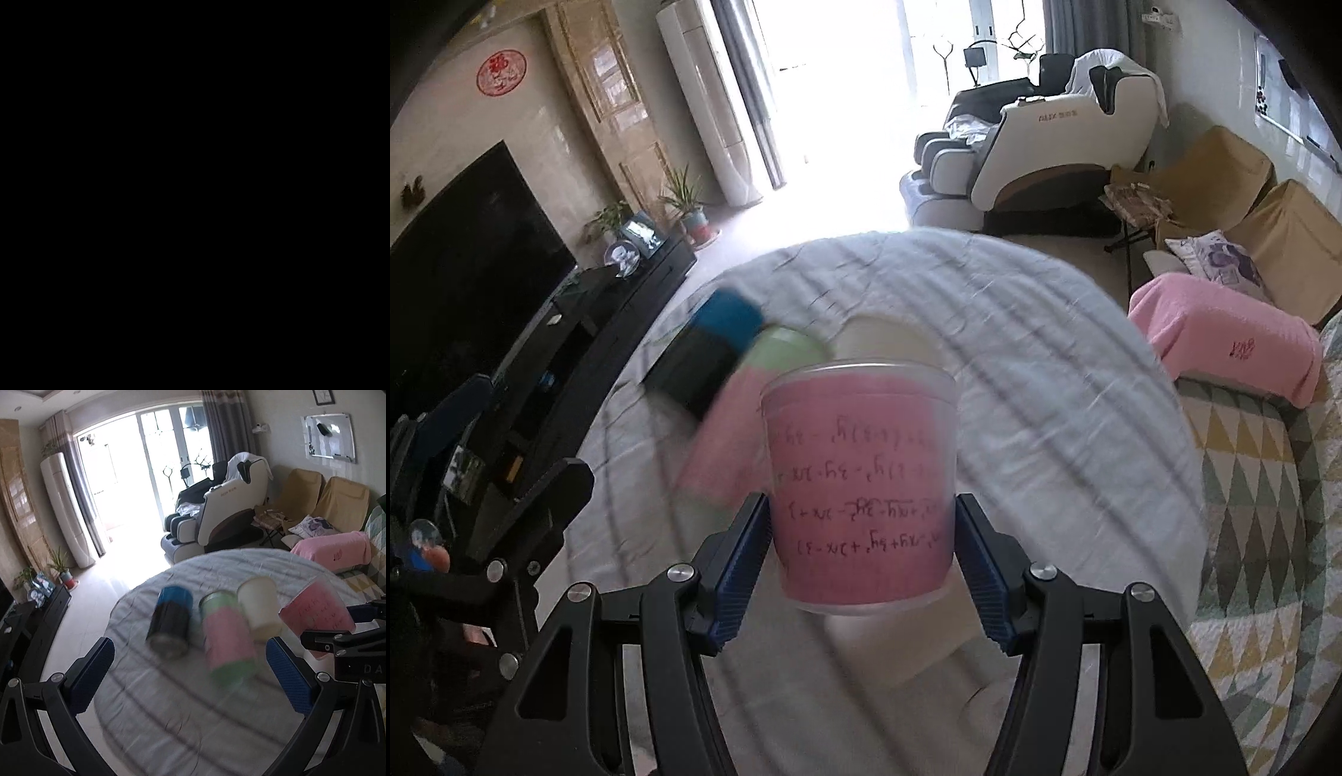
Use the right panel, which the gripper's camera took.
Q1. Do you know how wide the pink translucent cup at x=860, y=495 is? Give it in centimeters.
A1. Roughly 5.3 centimeters

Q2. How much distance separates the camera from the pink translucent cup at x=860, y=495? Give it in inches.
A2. Roughly 3.6 inches

